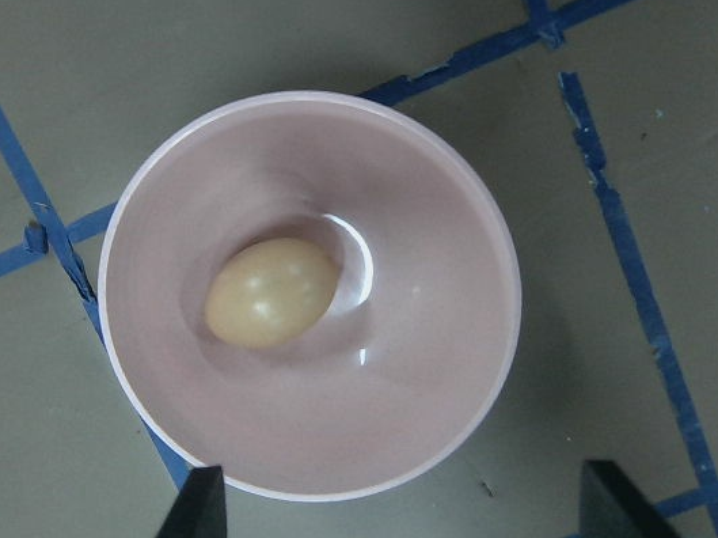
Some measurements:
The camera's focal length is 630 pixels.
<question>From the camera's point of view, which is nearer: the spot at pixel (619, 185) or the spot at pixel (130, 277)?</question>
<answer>The spot at pixel (130, 277).</answer>
